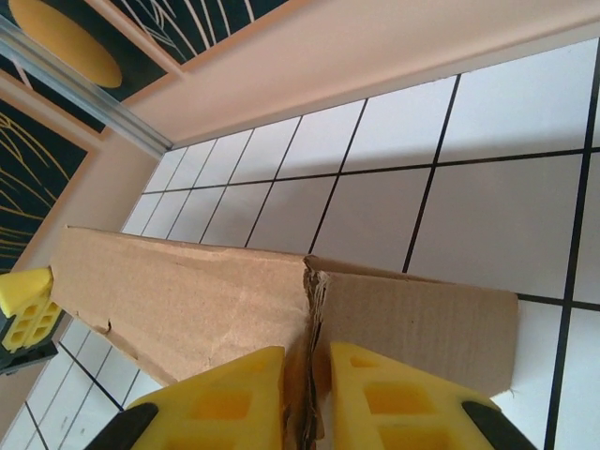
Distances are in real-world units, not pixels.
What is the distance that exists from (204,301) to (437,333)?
0.273ft

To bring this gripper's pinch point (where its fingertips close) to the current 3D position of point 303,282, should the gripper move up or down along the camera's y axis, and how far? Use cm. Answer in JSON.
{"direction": "up", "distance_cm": 2.1}

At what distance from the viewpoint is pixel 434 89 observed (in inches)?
13.36

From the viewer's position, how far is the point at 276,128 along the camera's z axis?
0.499m

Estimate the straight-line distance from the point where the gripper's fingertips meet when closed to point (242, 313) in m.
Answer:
0.026

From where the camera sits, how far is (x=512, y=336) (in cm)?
19.7

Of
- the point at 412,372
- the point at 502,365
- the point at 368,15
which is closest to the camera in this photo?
the point at 412,372

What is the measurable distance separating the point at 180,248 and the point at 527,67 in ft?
0.969

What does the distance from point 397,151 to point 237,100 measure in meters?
0.321

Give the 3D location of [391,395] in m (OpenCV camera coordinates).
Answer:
(0.017, 0.032, 0.070)

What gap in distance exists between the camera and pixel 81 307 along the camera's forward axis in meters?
0.220

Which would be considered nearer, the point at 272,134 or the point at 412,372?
the point at 412,372

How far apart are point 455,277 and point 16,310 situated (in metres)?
0.304

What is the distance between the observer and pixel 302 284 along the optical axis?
0.093 metres

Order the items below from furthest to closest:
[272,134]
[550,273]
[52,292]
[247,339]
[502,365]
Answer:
[272,134] → [52,292] → [550,273] → [502,365] → [247,339]

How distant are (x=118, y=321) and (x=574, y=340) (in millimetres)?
228

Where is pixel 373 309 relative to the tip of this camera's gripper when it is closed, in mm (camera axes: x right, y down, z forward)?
(19, -11, 12)

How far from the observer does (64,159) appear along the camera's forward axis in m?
0.692

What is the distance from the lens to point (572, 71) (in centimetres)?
25.9

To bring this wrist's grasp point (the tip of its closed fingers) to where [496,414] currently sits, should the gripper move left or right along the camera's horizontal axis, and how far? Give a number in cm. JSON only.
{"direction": "right", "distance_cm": 3.0}

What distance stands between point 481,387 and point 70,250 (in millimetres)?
269

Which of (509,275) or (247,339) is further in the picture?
(509,275)

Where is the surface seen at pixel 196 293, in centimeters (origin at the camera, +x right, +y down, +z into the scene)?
(-3.6, 2.3, 12.9)

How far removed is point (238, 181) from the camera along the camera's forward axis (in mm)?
497

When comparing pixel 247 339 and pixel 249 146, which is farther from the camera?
pixel 249 146

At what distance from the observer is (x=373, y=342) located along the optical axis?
105 millimetres

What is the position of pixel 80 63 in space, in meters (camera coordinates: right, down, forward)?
(-0.384, -0.290, 0.641)
